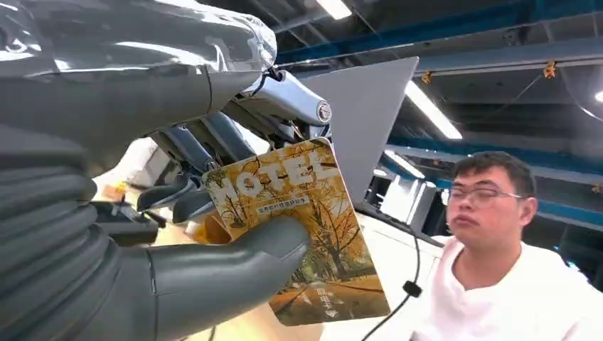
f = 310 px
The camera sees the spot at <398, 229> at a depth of 18 inches.
